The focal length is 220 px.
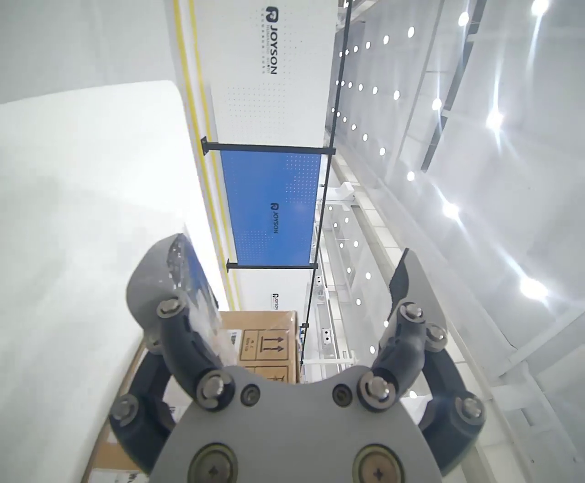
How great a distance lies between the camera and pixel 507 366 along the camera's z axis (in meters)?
4.81

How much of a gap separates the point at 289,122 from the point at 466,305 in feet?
22.03

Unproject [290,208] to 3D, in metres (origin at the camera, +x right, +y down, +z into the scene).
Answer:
(-0.083, -0.340, 2.293)

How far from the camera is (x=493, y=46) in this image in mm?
4143

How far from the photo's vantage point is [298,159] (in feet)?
6.63

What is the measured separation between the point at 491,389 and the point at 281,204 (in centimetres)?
685.2

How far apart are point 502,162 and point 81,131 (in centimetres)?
667.0

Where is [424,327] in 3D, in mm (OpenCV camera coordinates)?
(45, 31, 77)

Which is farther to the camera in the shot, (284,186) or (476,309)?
(476,309)

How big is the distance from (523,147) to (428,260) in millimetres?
3788

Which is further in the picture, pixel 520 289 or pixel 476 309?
pixel 476 309

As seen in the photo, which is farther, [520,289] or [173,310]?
[520,289]

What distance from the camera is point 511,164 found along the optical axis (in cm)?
441.1

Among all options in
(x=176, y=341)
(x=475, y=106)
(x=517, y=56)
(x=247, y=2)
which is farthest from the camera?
(x=475, y=106)

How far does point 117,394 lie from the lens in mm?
185

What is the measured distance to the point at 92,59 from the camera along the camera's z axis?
26.52 inches

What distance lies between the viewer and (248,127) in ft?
6.10

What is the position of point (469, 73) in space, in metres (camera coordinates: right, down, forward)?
(4.107, -4.059, 4.870)

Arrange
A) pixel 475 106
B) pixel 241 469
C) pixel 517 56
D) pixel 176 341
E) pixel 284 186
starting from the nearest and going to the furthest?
pixel 241 469 → pixel 176 341 → pixel 284 186 → pixel 517 56 → pixel 475 106

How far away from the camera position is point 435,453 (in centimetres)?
5.6

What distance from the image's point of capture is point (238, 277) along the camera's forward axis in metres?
2.84

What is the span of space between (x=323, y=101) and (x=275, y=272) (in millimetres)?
1921

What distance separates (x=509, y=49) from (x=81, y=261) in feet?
23.04
